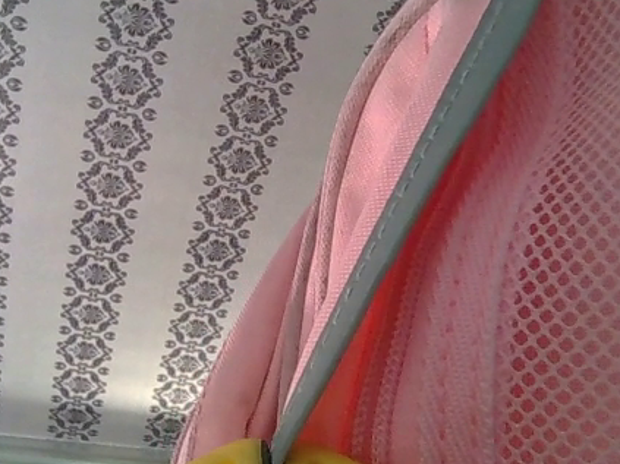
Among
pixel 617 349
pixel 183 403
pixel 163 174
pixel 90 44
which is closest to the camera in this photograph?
pixel 617 349

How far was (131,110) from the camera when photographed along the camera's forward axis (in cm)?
59.7

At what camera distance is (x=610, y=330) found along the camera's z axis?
0.10 meters

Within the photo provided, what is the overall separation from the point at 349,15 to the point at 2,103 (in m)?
0.36

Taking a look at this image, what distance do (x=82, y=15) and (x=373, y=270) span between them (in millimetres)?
553

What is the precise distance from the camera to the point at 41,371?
728 millimetres

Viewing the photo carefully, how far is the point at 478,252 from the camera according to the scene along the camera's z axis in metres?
0.11

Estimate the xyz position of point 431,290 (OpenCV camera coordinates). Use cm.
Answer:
(2.3, 1.1, 11.1)

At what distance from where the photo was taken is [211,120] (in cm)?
61.9

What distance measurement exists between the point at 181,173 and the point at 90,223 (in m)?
0.12

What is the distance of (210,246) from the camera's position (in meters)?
0.69

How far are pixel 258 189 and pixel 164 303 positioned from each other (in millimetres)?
192

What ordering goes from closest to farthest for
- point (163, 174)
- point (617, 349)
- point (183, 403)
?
point (617, 349)
point (163, 174)
point (183, 403)

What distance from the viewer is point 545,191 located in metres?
0.11

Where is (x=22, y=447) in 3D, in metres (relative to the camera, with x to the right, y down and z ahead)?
(-0.400, 0.301, 0.763)

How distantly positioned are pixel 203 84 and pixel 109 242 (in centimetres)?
21.6

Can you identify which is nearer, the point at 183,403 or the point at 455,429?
the point at 455,429

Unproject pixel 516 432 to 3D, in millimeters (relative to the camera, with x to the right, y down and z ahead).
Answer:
(36, 35, 102)

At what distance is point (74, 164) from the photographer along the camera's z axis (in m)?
0.61

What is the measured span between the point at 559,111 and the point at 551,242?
0.03 m

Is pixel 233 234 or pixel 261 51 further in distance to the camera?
pixel 233 234

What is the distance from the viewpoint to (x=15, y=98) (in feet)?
1.86
